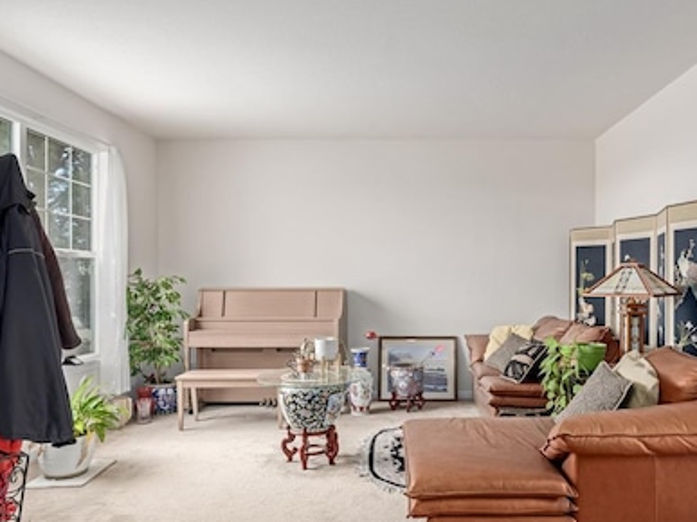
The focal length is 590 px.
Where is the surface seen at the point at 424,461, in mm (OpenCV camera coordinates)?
(326, 854, 2440)

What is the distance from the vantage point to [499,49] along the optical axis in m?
3.71

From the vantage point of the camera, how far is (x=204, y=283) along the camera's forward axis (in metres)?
6.52

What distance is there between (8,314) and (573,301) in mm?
4973

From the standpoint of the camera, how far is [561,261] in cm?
604

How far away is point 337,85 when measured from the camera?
15.0 ft

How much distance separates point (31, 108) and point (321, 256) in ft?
9.42

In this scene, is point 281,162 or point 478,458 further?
point 281,162

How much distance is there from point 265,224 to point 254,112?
1.39 meters

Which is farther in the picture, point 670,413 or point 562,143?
point 562,143

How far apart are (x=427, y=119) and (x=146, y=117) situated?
259 centimetres

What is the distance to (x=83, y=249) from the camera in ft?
17.8

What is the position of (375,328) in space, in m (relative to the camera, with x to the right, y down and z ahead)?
(0.31, 0.72, 6.25)

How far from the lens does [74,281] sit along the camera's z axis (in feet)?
17.4

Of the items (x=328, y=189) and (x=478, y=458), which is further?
(x=328, y=189)

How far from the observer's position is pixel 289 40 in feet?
12.2

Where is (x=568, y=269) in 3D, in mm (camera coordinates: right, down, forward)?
(2346, 85, 6016)

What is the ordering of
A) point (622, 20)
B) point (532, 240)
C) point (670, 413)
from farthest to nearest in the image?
point (532, 240) → point (622, 20) → point (670, 413)

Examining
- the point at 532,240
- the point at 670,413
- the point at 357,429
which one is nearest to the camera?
the point at 670,413

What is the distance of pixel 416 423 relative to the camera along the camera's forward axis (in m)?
3.14

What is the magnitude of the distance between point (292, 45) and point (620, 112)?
3.04m

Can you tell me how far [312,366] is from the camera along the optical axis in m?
4.29

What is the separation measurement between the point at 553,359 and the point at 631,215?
2107 millimetres
